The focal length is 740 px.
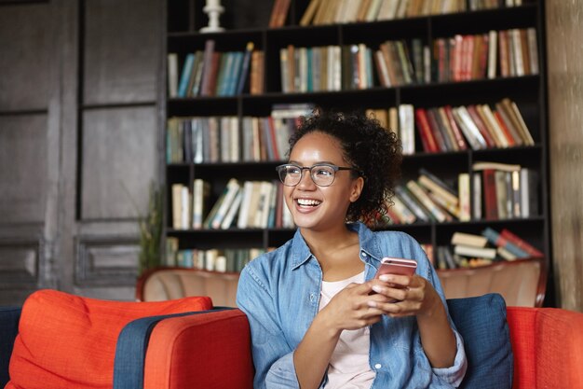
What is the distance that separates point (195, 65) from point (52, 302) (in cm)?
247

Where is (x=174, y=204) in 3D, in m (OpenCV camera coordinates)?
(-0.66, 0.06, 4.18)

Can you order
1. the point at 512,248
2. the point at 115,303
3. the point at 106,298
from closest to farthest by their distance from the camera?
the point at 115,303
the point at 512,248
the point at 106,298

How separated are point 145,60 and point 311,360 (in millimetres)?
3389

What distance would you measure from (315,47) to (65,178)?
5.71ft

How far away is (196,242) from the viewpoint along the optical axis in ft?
14.3

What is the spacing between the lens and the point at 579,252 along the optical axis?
2.68 m

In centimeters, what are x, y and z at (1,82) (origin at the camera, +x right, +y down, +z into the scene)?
(-187, -72, 476)

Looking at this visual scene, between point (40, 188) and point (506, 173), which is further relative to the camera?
point (40, 188)

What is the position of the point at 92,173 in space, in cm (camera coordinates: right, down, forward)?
(-125, -13, 463)

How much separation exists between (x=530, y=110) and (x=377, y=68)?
2.90 ft

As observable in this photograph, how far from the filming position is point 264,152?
4.12 meters

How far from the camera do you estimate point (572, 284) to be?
2.93m

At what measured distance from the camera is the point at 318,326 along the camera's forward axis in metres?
1.59

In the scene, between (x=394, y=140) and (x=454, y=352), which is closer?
(x=454, y=352)

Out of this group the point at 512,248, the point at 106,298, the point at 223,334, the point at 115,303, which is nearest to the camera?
the point at 223,334

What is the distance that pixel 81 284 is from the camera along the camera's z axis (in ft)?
14.9

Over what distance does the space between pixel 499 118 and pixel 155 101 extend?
2065 mm

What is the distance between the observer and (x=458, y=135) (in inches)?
153

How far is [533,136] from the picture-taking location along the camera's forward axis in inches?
160

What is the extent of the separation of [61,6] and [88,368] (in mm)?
3362

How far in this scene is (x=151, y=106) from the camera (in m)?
4.61

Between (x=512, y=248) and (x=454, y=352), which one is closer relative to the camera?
(x=454, y=352)
